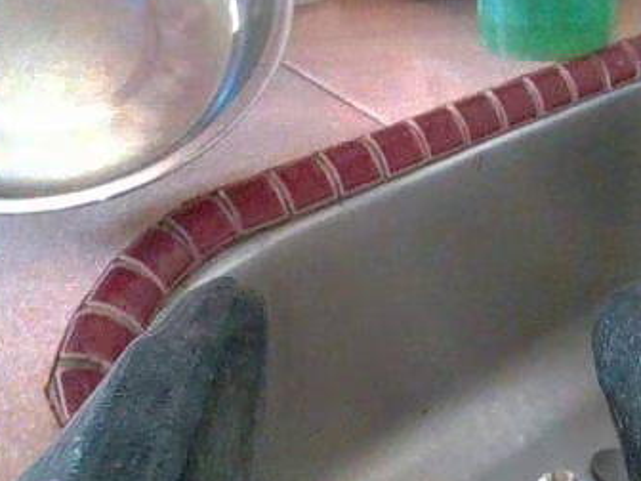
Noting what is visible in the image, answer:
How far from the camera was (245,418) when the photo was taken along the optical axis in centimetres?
8.7

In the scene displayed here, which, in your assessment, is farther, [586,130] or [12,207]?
[586,130]

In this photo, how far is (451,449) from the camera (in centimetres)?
33.1

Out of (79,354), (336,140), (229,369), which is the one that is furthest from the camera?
(336,140)

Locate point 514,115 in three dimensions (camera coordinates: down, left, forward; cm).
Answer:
(-4.9, -7.6, 29.6)

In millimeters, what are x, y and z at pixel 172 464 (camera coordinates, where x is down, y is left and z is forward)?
(19, 12, 63)

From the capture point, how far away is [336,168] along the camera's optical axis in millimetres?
267

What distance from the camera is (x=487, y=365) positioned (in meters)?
0.34

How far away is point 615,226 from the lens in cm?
34.4

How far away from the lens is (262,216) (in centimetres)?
25.3

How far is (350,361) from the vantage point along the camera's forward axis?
29.2cm

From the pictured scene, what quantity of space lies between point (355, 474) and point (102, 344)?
0.15 metres

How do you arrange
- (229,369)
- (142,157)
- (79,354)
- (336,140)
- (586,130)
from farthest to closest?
(586,130), (336,140), (142,157), (79,354), (229,369)

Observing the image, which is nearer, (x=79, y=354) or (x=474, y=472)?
(x=79, y=354)

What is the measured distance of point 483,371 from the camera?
0.34 meters

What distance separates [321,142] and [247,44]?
0.05 metres

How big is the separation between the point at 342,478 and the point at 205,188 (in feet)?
0.45

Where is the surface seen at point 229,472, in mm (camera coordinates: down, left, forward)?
(24, 9, 78)

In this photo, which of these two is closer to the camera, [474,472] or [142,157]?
[142,157]

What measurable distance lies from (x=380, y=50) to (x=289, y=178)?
0.11 metres

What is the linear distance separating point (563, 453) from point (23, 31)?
27.7 cm

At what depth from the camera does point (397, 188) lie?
10.80 inches

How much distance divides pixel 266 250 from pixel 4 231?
8.3 centimetres
